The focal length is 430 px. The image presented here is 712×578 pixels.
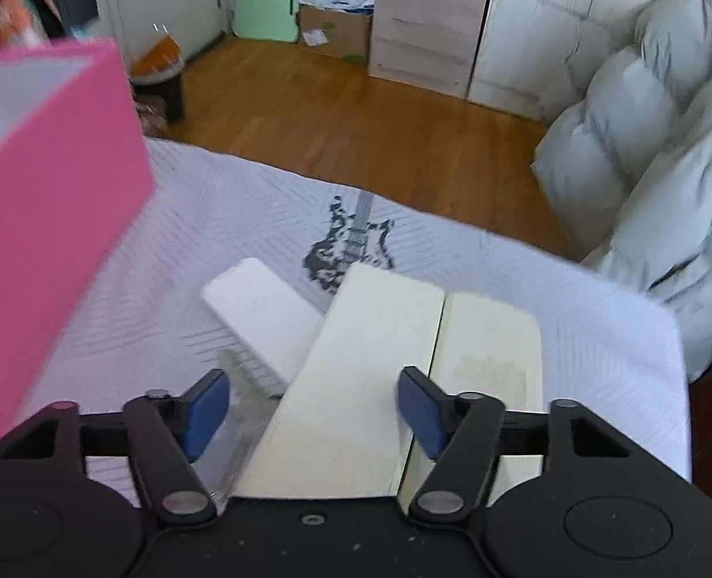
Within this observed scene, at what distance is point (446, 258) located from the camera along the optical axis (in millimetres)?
262

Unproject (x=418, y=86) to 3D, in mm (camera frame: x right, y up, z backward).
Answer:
(298, 911, -1795)

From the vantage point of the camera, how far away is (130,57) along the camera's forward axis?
1.226 metres

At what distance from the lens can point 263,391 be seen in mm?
203

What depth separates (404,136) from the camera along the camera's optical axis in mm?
1560

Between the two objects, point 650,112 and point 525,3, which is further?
point 525,3

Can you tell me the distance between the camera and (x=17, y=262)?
0.501ft

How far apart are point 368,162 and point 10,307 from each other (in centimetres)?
138.3

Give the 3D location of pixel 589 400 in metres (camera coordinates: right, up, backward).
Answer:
(0.135, -0.063, -0.218)

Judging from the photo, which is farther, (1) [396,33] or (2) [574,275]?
(1) [396,33]

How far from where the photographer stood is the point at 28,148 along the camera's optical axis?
14.2 centimetres

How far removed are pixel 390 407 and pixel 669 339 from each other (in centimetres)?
23.2

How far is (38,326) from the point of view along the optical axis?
0.576 feet

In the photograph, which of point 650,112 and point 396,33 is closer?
point 650,112

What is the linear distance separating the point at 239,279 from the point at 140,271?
63mm

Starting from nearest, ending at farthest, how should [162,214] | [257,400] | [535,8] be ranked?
[257,400] → [162,214] → [535,8]

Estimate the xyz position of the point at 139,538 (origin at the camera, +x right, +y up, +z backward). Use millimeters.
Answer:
(-28, -33, -45)

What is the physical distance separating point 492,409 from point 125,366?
18.8 centimetres

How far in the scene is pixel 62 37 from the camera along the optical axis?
0.737m

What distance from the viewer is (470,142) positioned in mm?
1580

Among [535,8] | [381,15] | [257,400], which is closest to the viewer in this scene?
[257,400]

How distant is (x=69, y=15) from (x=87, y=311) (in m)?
0.759

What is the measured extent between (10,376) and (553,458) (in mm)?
221
